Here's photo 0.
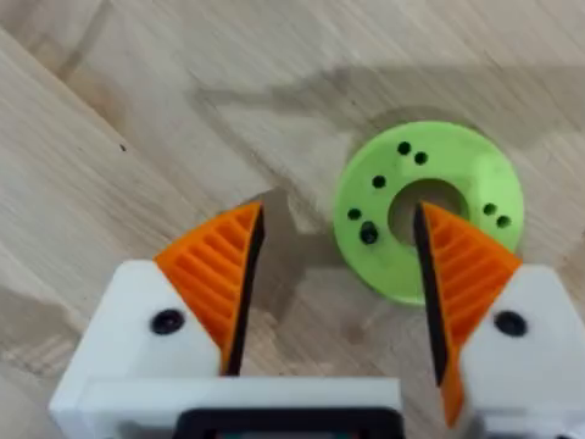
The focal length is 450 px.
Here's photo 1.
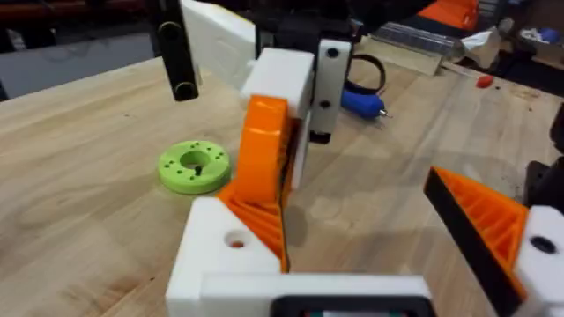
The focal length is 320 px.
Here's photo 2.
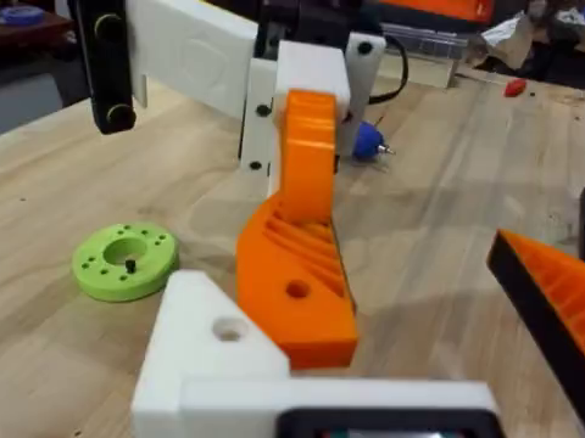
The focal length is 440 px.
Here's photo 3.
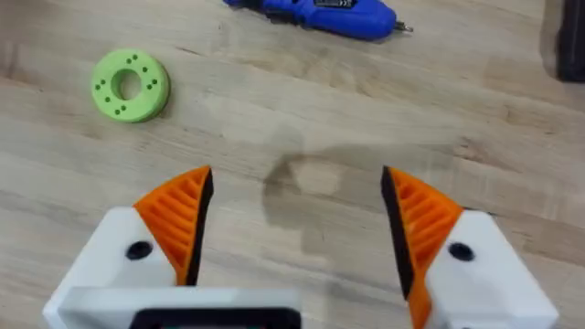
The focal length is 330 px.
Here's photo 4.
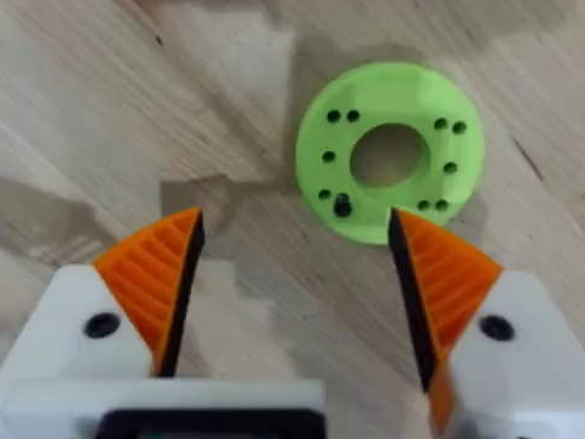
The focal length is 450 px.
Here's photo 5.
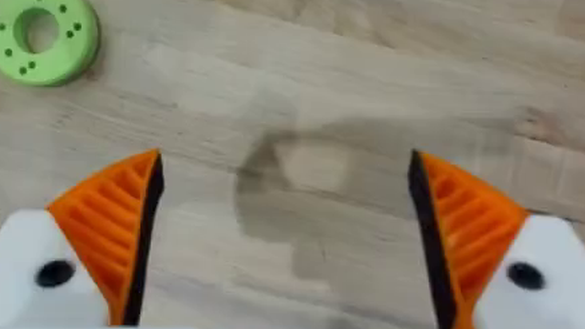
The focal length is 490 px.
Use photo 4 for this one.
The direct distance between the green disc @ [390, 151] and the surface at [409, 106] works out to 3 centimeters.
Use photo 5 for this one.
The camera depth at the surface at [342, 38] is 41 centimeters.
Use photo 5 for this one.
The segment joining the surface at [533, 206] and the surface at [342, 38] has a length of 22 centimeters.
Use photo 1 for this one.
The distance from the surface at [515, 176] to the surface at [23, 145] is 70 centimeters.
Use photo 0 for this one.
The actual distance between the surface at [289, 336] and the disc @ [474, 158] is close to 13 centimeters.
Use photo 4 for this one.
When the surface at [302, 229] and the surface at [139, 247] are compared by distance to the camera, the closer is the surface at [139, 247].
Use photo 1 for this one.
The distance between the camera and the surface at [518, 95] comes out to 75 centimeters.
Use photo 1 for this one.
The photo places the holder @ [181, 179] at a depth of 38 centimeters.
